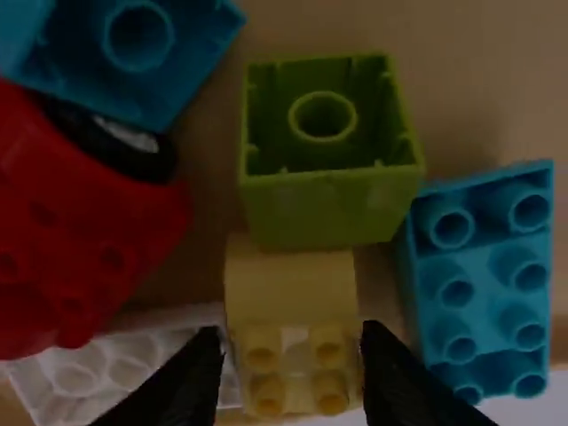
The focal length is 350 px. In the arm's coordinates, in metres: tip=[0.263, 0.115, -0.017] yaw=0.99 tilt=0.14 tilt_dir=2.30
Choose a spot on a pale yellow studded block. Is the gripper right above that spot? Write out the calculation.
Pale yellow studded block: at (296, 355)
Going straight down, the gripper lands at: (293, 342)
Offset right in the image ≈ 0.000 m
Offset up in the image ≈ 0.001 m
Image right, in the arm's axes = (cos(yaw), sin(yaw)) = (cos(0.99), sin(0.99)) = (0.549, 0.836)
Image up, in the arm's axes = (-sin(yaw), cos(yaw)) = (-0.836, 0.549)
Move = offset right × image right + offset up × image up = 0.000 × (0.549, 0.836) + 0.001 × (-0.836, 0.549) = (-0.001, 0.001) m
New position = tip + move = (0.263, 0.115) + (-0.001, 0.001) = (0.262, 0.116) m
Length of the move = √((-0.001)² + 0.001²) = 0.001 m
Lined up (within 0.02 m)? 0.001 < 0.02, so yes
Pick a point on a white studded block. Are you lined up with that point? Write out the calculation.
White studded block: at (115, 364)
Going straight down, the gripper lands at: (293, 342)
Offset right in the image ≈ -0.050 m
Offset up in the image ≈ -0.006 m
Image right, in the arm's axes = (cos(yaw), sin(yaw)) = (cos(0.99), sin(0.99)) = (0.549, 0.836)
Image up, in the arm's axes = (-sin(yaw), cos(yaw)) = (-0.836, 0.549)
Move = offset right × image right + offset up × image up = -0.050 × (0.549, 0.836) + (-0.006) × (-0.836, 0.549) = (-0.022, -0.045) m
New position = tip + move = (0.263, 0.115) + (-0.022, -0.045) = (0.241, 0.070) m
Length of the move = √((-0.022)² + (-0.045)²) = 0.050 m
Lined up (within 0.02 m)? 0.050 ≥ 0.02, so no
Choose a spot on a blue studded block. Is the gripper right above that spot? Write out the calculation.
Blue studded block: at (486, 288)
Going straight down, the gripper lands at: (293, 342)
Offset right in the image ≈ 0.045 m
Offset up in the image ≈ 0.020 m
Image right, in the arm's axes = (cos(yaw), sin(yaw)) = (cos(0.99), sin(0.99)) = (0.549, 0.836)
Image up, in the arm's axes = (-sin(yaw), cos(yaw)) = (-0.836, 0.549)
Move = offset right × image right + offset up × image up = 0.045 × (0.549, 0.836) + 0.020 × (-0.836, 0.549) = (0.008, 0.049) m
New position = tip + move = (0.263, 0.115) + (0.008, 0.049) = (0.271, 0.164) m
Length of the move = √(0.008² + 0.049²) = 0.050 m
Lined up (within 0.02 m)? 0.050 ≥ 0.02, so no
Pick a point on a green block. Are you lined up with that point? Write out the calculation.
Green block: at (328, 199)
Going straight down, the gripper lands at: (293, 342)
Offset right in the image ≈ 0.006 m
Offset up in the image ≈ 0.046 m
Image right, in the arm's axes = (cos(yaw), sin(yaw)) = (cos(0.99), sin(0.99)) = (0.549, 0.836)
Image up, in the arm's axes = (-sin(yaw), cos(yaw)) = (-0.836, 0.549)
Move = offset right × image right + offset up × image up = 0.006 × (0.549, 0.836) + 0.046 × (-0.836, 0.549) = (-0.035, 0.030) m
New position = tip + move = (0.263, 0.115) + (-0.035, 0.030) = (0.228, 0.145) m
Length of the move = √((-0.035)² + 0.030²) = 0.046 m
Lined up (within 0.02 m)? 0.046 ≥ 0.02, so no
